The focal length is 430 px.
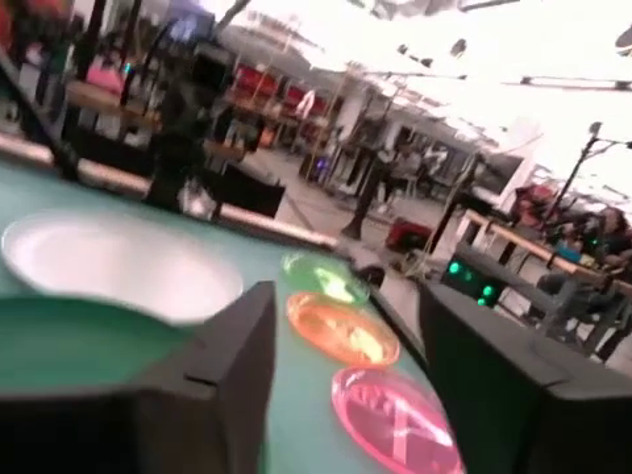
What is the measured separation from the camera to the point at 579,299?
323.4 centimetres

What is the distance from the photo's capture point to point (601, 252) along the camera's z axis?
3.363 m

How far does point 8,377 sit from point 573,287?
140.27 inches

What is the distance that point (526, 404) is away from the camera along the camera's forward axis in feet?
0.216

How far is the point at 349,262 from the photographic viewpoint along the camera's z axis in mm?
850

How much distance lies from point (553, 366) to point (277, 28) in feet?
17.974

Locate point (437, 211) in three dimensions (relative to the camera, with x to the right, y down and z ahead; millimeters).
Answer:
(1460, -309, 5202)

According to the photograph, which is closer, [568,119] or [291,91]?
[568,119]

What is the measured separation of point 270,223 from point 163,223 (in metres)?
0.257

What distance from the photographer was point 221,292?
52.3 centimetres

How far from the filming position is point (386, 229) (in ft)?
17.598

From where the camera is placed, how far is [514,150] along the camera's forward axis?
14.312 feet

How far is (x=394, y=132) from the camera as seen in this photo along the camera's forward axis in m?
5.390

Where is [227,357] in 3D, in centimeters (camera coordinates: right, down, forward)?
(-1.4, 1.9, 6.6)

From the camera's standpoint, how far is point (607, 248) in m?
3.371

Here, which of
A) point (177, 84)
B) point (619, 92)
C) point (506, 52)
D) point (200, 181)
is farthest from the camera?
point (506, 52)

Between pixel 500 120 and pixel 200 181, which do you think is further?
pixel 500 120

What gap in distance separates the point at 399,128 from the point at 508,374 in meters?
5.575

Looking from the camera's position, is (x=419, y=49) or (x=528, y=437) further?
(x=419, y=49)

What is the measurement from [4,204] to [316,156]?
16.566 feet

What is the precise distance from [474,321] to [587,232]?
4.006 meters

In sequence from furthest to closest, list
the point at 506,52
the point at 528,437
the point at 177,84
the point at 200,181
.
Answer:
1. the point at 506,52
2. the point at 200,181
3. the point at 177,84
4. the point at 528,437

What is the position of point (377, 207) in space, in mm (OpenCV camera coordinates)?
(762, -371, 5416)
